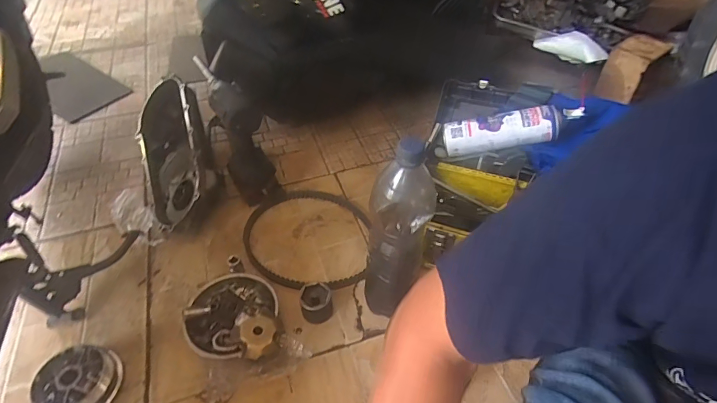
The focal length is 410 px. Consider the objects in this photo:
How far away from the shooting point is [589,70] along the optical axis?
1.153m

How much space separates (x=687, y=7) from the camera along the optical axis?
1309mm

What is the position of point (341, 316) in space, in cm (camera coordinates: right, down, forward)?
(-2.9, 19.3, 69.2)

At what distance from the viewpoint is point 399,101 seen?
1.018 meters

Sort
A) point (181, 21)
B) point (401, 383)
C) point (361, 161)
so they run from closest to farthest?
1. point (401, 383)
2. point (361, 161)
3. point (181, 21)

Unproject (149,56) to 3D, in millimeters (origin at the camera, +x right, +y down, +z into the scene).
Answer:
(-676, -469, 1333)

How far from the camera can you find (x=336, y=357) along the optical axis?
647 mm

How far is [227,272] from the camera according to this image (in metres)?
0.750

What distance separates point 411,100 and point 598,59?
596 mm

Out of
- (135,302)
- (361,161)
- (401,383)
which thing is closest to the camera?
(401,383)

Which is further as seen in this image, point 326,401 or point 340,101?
point 340,101

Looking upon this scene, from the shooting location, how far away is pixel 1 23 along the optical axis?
2.437ft

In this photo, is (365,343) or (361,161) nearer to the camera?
(365,343)

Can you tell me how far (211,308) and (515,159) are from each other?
58.7 centimetres

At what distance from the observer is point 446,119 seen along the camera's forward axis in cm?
86.6

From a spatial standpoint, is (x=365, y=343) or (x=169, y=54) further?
(x=169, y=54)

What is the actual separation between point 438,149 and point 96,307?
685mm

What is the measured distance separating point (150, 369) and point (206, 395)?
4.34 inches

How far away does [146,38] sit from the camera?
140.4 cm

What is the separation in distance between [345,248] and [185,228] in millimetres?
311

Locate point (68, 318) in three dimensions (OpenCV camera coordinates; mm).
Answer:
(-483, 195, 683)

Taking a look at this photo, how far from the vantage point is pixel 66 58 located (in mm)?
1238

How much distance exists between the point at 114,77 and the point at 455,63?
3.392ft
